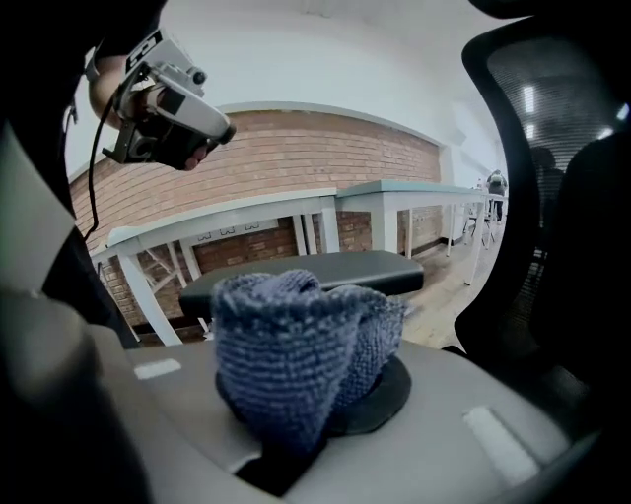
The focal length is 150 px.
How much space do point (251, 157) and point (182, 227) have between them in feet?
2.438

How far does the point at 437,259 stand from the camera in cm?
144.8

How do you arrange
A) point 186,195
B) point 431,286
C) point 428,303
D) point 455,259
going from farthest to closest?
point 455,259
point 431,286
point 428,303
point 186,195

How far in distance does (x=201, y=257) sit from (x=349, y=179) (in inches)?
49.75

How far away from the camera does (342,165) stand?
3.592 ft

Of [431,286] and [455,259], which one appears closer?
[431,286]

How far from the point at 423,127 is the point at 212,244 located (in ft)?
7.660

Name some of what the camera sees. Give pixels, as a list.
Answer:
- cloth (295, 354)

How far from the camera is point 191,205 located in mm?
775

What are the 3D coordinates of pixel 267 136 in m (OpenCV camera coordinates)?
(-0.341, -0.783, 0.844)

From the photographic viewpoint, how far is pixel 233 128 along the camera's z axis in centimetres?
10.3

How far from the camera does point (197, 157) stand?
122mm

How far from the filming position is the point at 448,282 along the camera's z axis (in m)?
1.039

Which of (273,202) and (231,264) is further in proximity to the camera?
(231,264)

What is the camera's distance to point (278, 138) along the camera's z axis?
87.4 cm

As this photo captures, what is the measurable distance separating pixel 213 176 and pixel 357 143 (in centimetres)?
114.2

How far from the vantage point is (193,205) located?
0.780m

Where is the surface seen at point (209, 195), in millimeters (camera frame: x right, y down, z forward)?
(-697, -358, 807)
